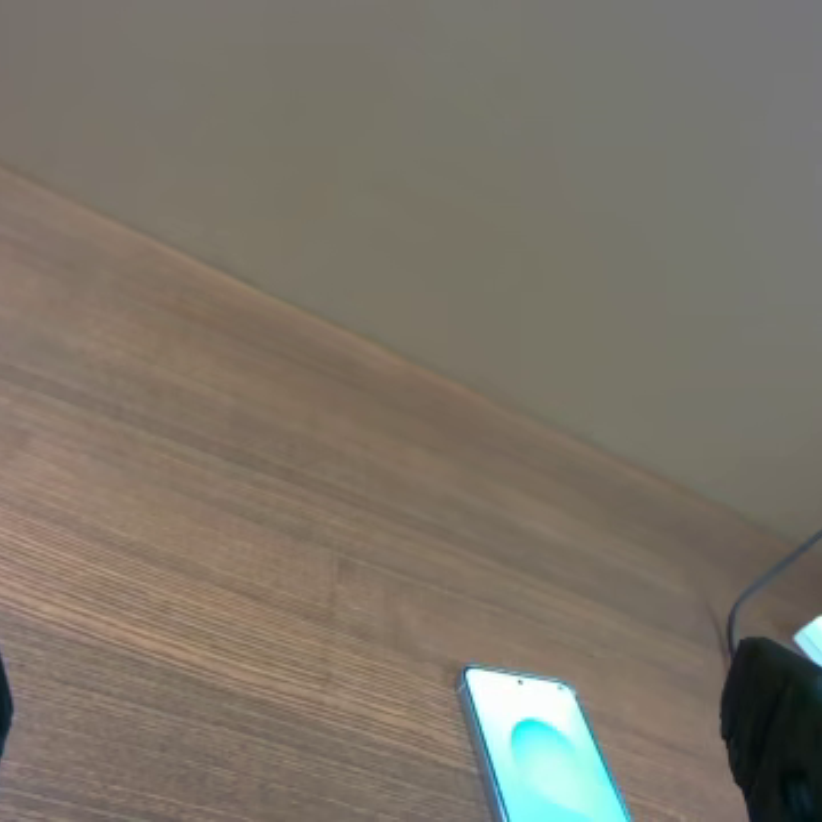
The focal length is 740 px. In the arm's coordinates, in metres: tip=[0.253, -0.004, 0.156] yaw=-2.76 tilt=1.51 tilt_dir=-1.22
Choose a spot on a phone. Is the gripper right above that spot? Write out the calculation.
Phone: pixel (540, 743)
Spot straight below the gripper: below the image
Offset right in the image ~ 0.173 m
Offset up in the image ~ 0.152 m
Image right, in the arm's axes = (cos(yaw), sin(yaw)) = (cos(-2.76), sin(-2.76)) = (-0.928, -0.372)
Image up, in the arm's axes = (-sin(yaw), cos(yaw)) = (0.372, -0.928)
Move = offset right * image right + offset up * image up = 0.173 * (-0.928, -0.372) + 0.152 * (0.372, -0.928) = (-0.104, -0.205) m
Goal = tip + move = (0.253, -0.004) + (-0.104, -0.205) = (0.149, -0.209) m
Distance to move = sqrt((-0.104)**2 + (-0.205)**2) = 0.230 m
Lined up (within 0.02 m)? 0.230 >= 0.02, so no
